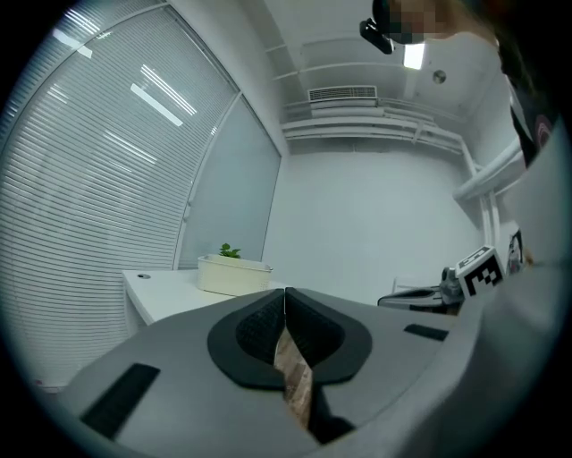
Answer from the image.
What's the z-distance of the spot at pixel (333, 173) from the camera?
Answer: 1.84 m
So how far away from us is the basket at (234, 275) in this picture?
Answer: 0.55 m
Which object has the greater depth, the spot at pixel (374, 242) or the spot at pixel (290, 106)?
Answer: the spot at pixel (290, 106)
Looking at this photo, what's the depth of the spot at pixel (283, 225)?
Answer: 1.86 m
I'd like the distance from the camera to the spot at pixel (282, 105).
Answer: 1.69 m
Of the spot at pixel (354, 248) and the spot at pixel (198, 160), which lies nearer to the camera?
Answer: the spot at pixel (198, 160)
